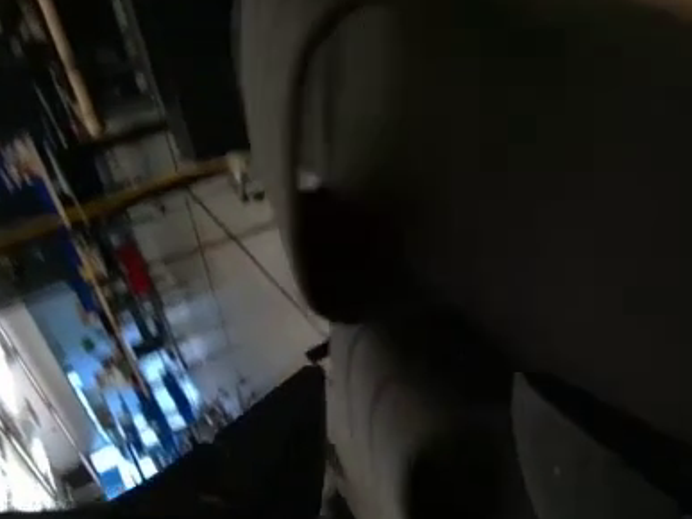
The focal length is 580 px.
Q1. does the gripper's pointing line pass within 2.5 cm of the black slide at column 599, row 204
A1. No

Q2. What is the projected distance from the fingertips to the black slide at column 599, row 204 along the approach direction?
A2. Around 1.1 cm

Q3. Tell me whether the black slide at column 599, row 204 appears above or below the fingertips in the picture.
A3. Above

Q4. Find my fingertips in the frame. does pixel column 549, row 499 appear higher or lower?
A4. Lower

